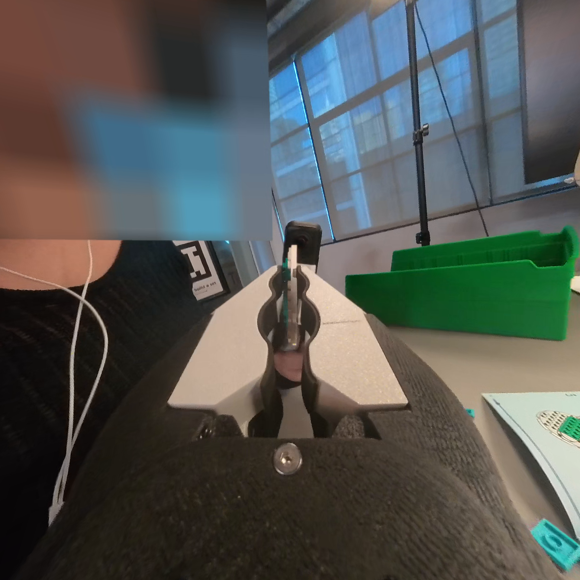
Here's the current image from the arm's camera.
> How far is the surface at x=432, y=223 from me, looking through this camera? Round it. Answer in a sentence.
I'd estimate 8ft.
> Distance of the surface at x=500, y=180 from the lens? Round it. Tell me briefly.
7ft, roughly.
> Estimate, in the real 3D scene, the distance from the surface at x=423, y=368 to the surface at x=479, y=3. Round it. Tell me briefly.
Around 10ft.
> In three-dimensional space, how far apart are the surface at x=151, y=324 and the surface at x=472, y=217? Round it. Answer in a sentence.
They're about 9ft apart.
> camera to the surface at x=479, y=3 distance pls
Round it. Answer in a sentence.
It's about 6ft away.
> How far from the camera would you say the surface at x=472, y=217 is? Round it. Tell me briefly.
Roughly 7ft from the viewpoint.
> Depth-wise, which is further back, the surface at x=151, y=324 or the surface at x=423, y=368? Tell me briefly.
Probably the surface at x=151, y=324.
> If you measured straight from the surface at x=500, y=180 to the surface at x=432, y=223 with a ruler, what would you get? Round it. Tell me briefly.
Approximately 2ft.
